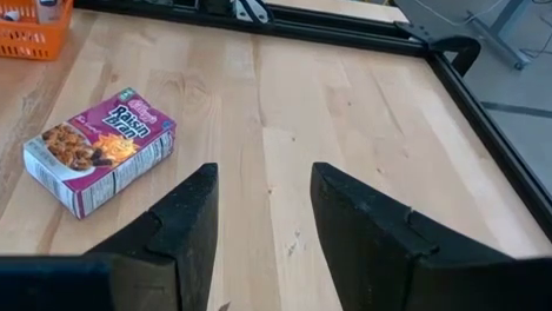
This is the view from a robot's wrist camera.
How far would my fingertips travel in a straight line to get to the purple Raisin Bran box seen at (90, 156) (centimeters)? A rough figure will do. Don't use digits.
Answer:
Twenty-five centimetres.
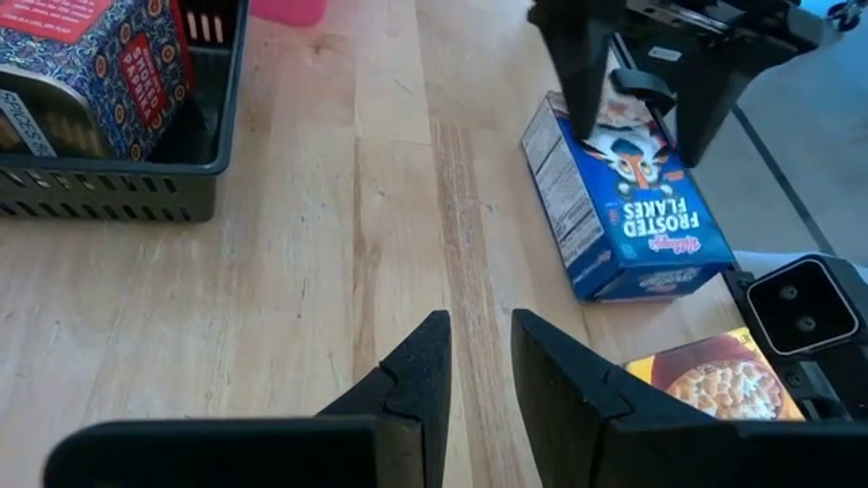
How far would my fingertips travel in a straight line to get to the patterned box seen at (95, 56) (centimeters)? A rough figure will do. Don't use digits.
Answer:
Seventeen centimetres.
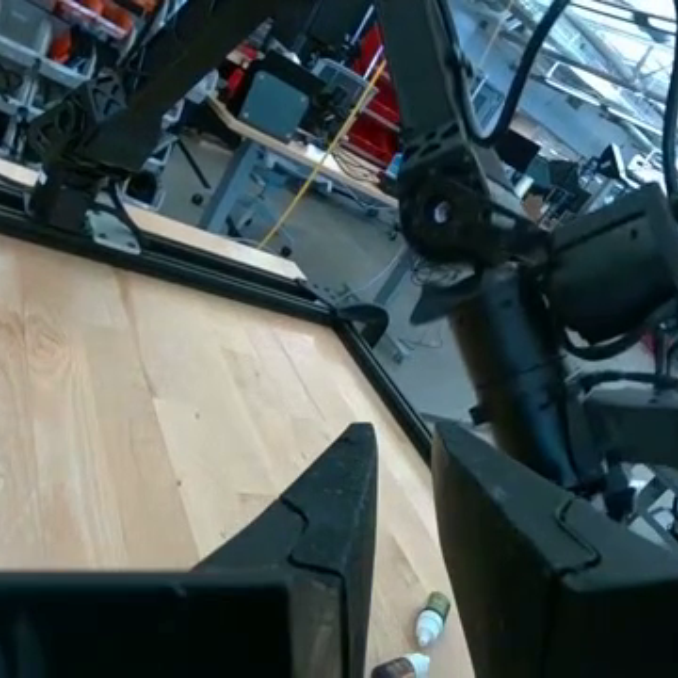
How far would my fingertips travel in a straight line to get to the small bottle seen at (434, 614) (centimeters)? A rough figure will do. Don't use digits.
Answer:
Thirty-seven centimetres.
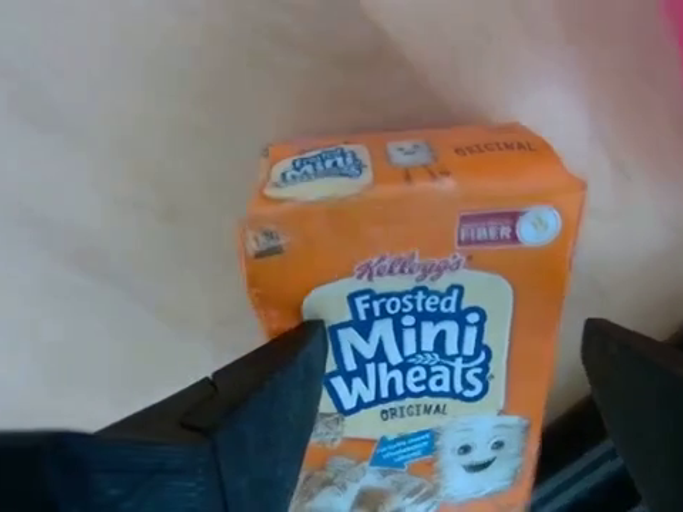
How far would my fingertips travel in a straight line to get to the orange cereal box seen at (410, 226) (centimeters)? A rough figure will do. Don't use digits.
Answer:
Three centimetres.
